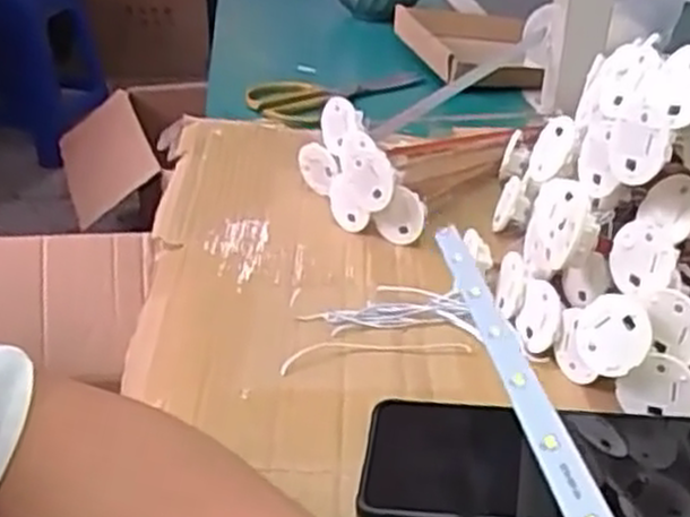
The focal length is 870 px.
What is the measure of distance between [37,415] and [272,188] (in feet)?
1.137

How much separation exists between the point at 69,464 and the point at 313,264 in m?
0.284

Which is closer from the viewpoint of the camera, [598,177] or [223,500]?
[223,500]

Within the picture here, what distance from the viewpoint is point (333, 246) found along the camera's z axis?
60.4 cm

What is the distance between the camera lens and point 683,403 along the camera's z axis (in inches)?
15.71

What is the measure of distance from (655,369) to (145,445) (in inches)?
9.31

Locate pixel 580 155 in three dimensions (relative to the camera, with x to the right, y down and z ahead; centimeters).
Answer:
(12.9, -5.6, 47.6)

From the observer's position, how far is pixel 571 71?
0.860m

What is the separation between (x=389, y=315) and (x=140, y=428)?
200 mm

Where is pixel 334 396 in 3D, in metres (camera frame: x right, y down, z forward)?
(-0.005, 0.071, 0.443)

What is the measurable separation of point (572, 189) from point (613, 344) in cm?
10.2

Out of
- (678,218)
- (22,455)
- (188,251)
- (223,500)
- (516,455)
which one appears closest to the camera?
(223,500)

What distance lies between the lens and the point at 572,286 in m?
0.483

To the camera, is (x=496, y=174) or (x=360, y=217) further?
(x=496, y=174)

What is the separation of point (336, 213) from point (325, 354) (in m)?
0.156

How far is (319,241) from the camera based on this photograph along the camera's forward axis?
61.2 centimetres

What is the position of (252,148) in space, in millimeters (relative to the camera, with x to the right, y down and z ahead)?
(-70, -83, 698)

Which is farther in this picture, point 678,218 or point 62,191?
point 62,191

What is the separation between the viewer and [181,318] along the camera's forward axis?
519mm

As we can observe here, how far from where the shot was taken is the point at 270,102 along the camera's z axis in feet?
2.727

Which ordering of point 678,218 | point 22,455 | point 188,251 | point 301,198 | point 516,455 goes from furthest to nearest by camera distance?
point 301,198 → point 188,251 → point 678,218 → point 516,455 → point 22,455

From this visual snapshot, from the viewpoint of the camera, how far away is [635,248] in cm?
42.8

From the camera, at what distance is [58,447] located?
32.8 centimetres
